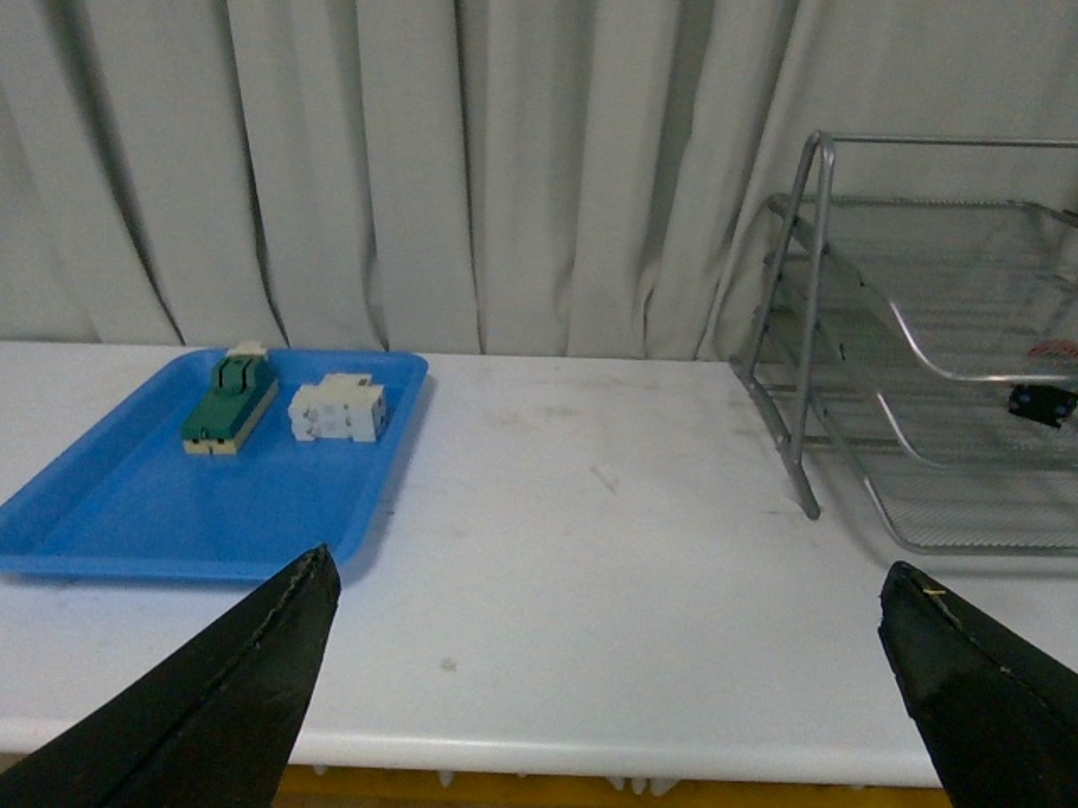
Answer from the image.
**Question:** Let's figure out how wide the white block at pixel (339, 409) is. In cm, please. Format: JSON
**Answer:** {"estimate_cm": 8.3}

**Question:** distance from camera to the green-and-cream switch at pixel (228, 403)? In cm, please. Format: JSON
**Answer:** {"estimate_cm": 60.9}

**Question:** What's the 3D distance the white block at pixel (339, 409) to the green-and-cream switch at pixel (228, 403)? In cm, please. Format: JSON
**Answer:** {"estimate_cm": 10.5}

